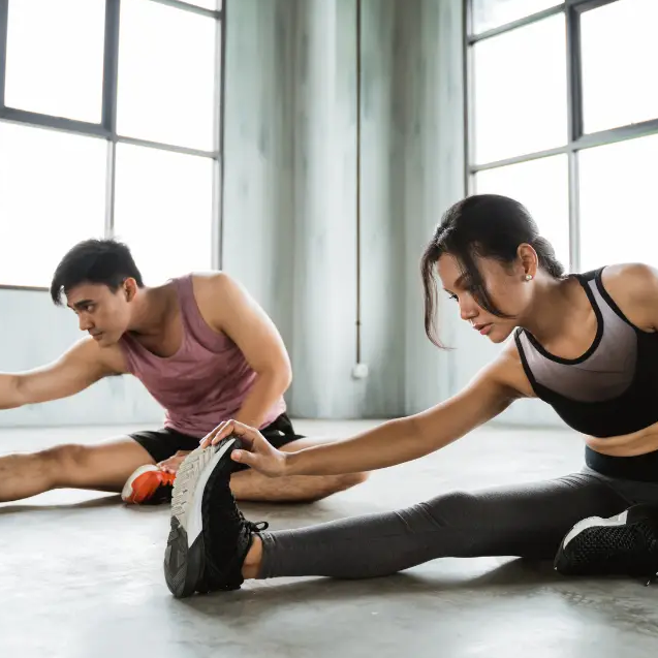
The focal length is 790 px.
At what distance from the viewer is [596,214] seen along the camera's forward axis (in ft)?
17.0

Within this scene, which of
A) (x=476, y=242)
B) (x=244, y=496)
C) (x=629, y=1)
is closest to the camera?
(x=476, y=242)

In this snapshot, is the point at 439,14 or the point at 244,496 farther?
the point at 439,14

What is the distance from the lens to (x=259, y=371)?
2.14 meters

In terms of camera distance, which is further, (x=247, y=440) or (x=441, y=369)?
(x=441, y=369)

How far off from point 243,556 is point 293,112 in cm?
542

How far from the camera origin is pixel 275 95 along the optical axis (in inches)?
246

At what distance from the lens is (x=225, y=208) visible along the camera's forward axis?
5998 mm

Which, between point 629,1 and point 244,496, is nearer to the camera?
point 244,496

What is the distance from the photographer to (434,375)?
6087 millimetres

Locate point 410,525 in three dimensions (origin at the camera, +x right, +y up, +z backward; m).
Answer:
(0.14, -0.34, -1.36)

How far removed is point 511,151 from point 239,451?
16.2ft

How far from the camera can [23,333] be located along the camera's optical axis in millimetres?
5264

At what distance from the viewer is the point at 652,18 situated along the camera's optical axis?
4.93m

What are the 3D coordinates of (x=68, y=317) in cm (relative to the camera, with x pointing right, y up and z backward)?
(-178, 8, -542)

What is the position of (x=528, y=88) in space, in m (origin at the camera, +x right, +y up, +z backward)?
(1.43, 1.73, -5.66)

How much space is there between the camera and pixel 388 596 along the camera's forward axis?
50.3 inches

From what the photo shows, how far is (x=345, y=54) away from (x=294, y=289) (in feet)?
6.21

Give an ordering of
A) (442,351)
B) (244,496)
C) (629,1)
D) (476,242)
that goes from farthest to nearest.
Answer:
(442,351), (629,1), (244,496), (476,242)

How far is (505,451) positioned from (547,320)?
2.36m

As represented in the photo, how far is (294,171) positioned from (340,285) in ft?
3.27

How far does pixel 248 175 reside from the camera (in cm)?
611

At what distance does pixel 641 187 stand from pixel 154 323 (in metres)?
3.79
